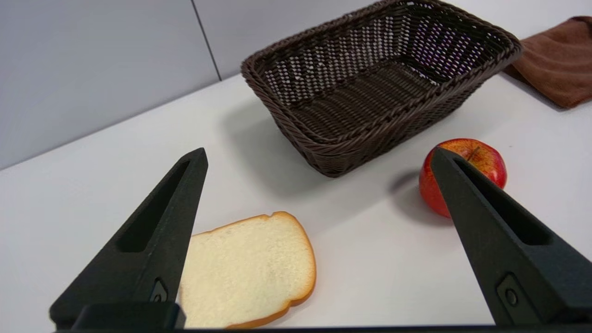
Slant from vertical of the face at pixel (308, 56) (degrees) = 6°
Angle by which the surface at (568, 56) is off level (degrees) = 6°
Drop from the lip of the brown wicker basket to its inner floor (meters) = 0.095 m
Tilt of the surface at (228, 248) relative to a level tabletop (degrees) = 1°
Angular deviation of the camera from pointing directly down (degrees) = 40°
